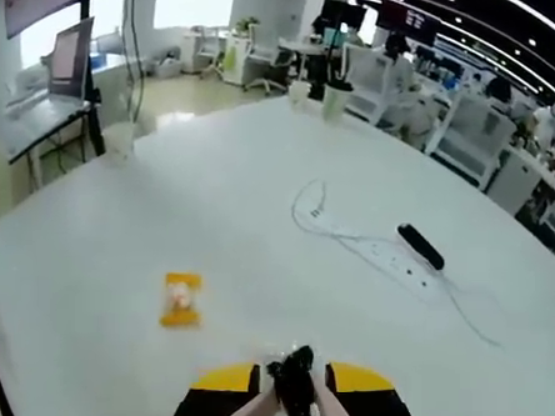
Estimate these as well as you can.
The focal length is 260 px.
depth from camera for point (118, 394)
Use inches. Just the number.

7.9

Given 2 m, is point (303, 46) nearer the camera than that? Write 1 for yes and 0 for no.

0

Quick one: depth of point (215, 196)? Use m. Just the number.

0.475

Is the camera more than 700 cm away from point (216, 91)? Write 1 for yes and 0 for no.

0

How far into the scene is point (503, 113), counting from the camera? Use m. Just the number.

1.347

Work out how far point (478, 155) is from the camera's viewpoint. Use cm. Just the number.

141.7

